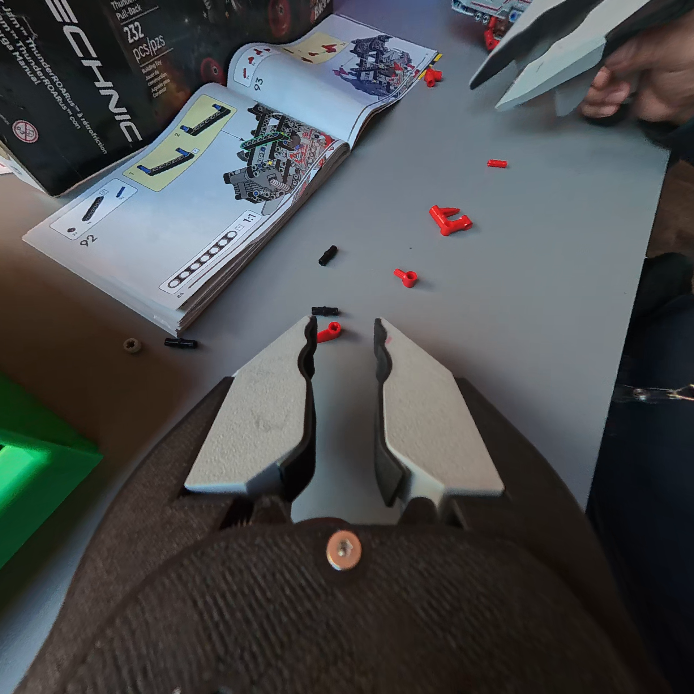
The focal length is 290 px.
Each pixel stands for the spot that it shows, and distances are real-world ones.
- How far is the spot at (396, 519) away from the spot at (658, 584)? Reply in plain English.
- My estimate is 18.3 centimeters.
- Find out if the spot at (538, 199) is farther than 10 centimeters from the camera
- Yes
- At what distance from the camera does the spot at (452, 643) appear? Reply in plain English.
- Looks like 4.0 centimeters.
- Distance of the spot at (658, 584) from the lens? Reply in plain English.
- Roughly 17.9 centimeters.
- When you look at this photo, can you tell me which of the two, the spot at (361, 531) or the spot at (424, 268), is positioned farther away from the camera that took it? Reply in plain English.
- It's the spot at (424, 268).
